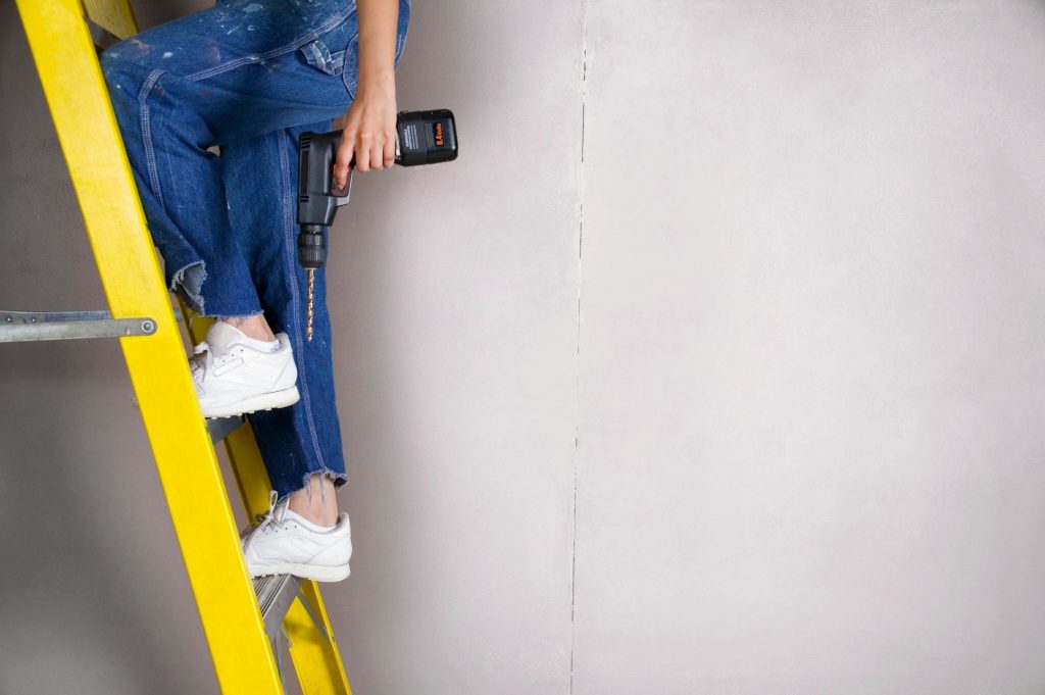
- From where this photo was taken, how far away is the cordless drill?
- It's about 4.6 feet away.
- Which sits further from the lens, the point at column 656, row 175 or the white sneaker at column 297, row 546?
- My answer is the point at column 656, row 175.
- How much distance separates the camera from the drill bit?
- 4.8 feet from the camera.
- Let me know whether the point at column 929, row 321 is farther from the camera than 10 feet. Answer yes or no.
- no
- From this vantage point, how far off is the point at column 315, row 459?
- Estimated at 5.0 feet.
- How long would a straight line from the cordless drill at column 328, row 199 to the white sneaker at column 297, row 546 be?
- Somewhere around 1.7 feet.
